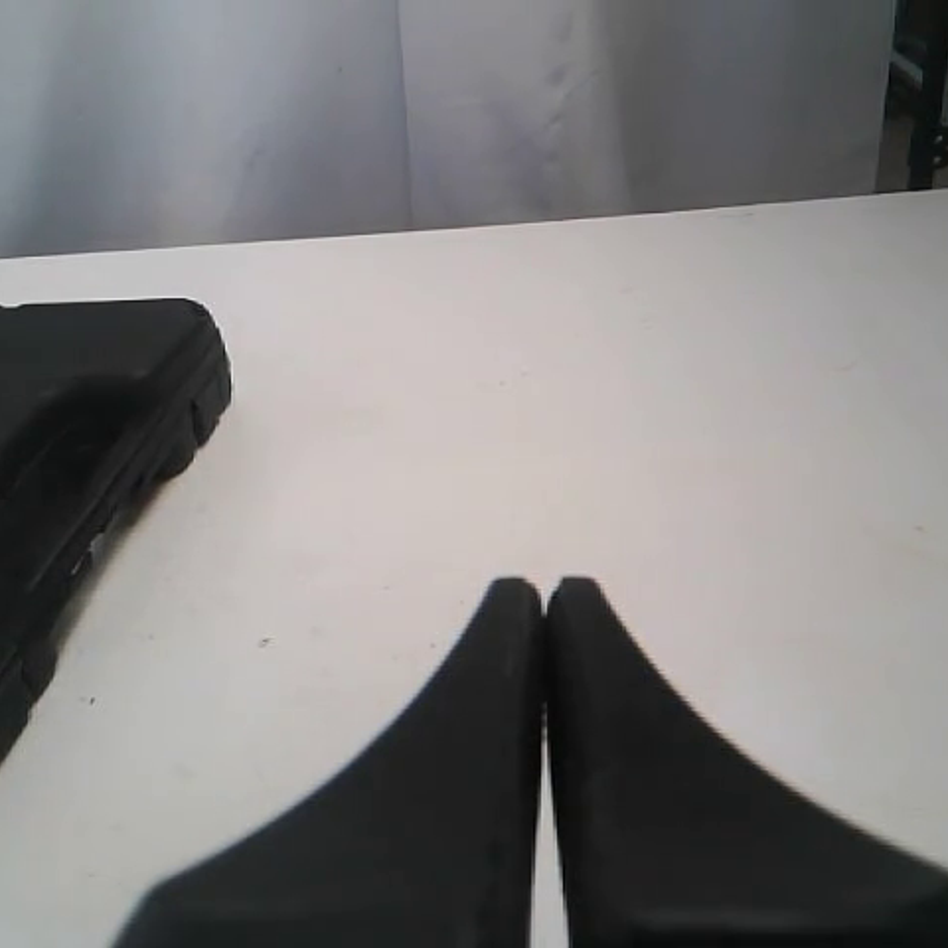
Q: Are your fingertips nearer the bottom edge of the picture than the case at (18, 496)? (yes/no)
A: Yes.
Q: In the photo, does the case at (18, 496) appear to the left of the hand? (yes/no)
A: yes
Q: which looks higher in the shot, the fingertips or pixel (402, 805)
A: The fingertips.
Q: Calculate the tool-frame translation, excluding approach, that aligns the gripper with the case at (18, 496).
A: 7.7 inches left, 3.2 inches down.
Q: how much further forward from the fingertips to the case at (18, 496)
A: 9.8 inches forward.
